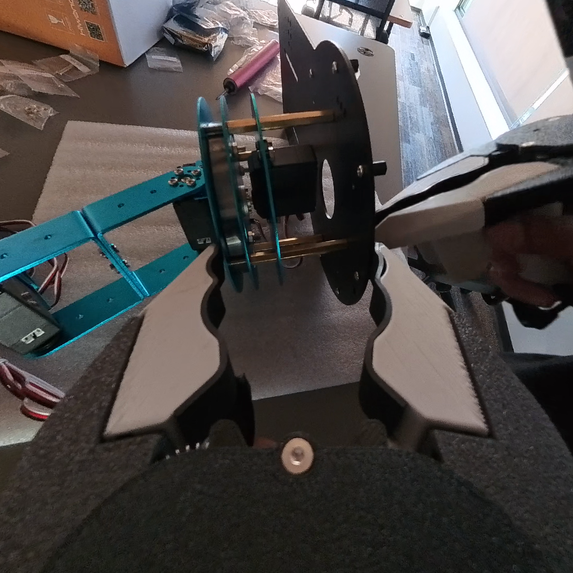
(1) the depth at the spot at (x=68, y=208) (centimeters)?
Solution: about 23.7 centimeters
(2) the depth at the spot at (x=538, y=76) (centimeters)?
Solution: about 183.2 centimeters
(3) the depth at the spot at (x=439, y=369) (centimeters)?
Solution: about 7.1 centimeters
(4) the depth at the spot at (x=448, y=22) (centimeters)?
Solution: about 330.2 centimeters
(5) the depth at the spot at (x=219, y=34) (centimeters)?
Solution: about 40.7 centimeters
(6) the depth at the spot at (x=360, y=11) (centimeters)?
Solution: about 174.7 centimeters
